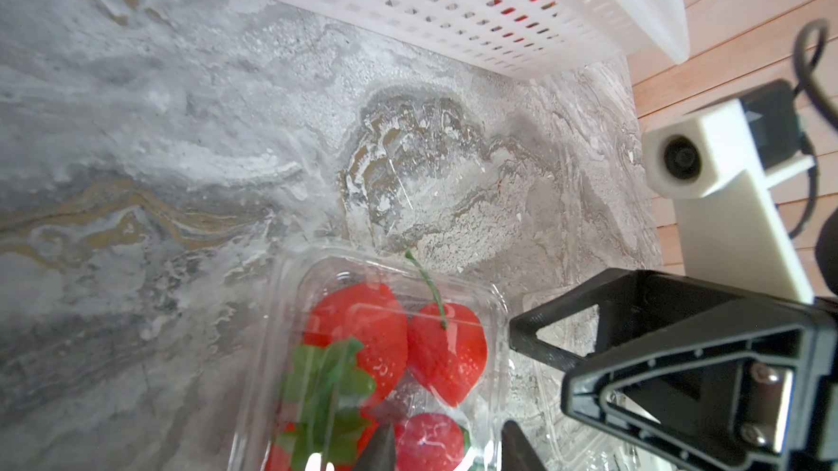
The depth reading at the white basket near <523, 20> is 15.0 cm.
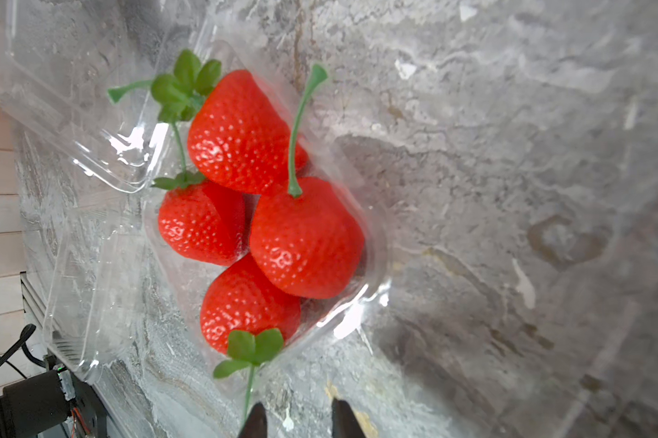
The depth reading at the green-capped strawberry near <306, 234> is 9.5 cm.
